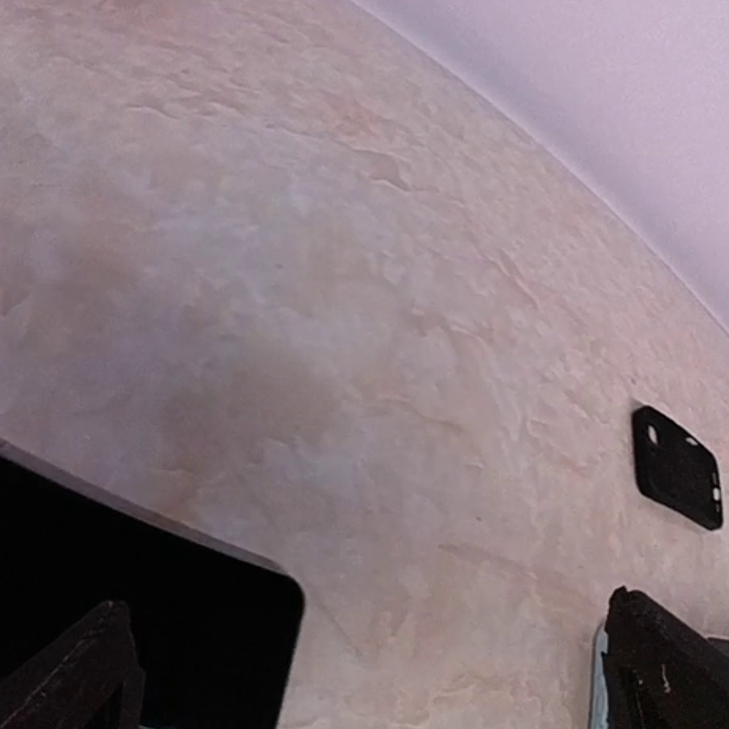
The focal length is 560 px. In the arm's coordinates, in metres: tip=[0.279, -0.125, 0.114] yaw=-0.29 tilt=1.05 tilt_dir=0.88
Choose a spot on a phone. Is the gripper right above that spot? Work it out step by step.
Phone: pixel (2, 547)
Spot straight below the gripper: (198, 623)
Error right in the picture ≈ -0.068 m
Error up in the picture ≈ 0.016 m
Picture right, in the arm's axes = (cos(yaw), sin(yaw)) = (cos(-0.29), sin(-0.29)) = (0.958, -0.286)
Picture up, in the arm's axes = (-sin(yaw), cos(yaw)) = (0.286, 0.958)
Move = error right · picture right + error up · picture up = -0.068 · (0.958, -0.286) + 0.016 · (0.286, 0.958) = (-0.061, 0.035) m
Target = tip + move = (0.279, -0.125) + (-0.061, 0.035) = (0.218, -0.090) m
Length of the move = √((-0.061)² + 0.035²) = 0.070 m
Lined up (within 0.02 m)? 0.070 ≥ 0.02, so no
